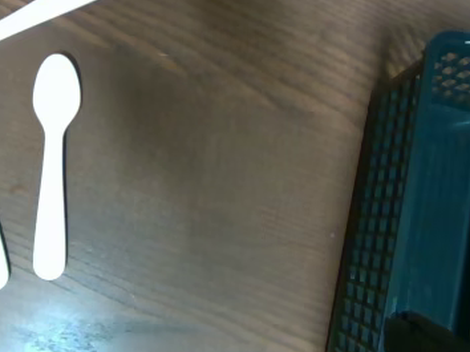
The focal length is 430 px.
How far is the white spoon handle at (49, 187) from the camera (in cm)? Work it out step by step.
True span ≈ 10.8 cm
Edge pixels: (49, 132), (49, 279)
Span in pixels = 279 − 132 = 147 px
Distance from the camera = focal length × true span / span in pixels = 430 × 10.8 / 147 = 31.6 cm
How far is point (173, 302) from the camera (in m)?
0.322
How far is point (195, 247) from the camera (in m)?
0.327
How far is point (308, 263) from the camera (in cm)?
33.7
